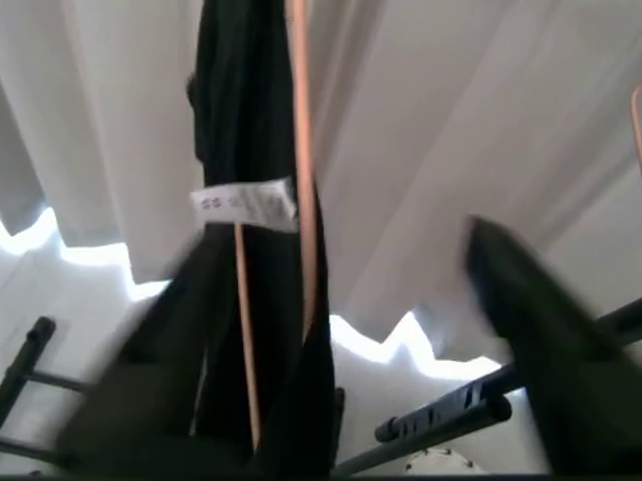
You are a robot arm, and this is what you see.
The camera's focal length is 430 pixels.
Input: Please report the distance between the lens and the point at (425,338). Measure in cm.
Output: 114.7 cm, roughly.
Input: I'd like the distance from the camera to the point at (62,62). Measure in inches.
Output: 27.3 in from the camera.
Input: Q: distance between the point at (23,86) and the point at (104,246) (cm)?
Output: Roughly 45.7 cm in a straight line.
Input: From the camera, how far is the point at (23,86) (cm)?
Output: 73.5 cm or so.
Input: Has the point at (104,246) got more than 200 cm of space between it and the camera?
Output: No.
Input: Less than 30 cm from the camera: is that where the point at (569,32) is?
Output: No.
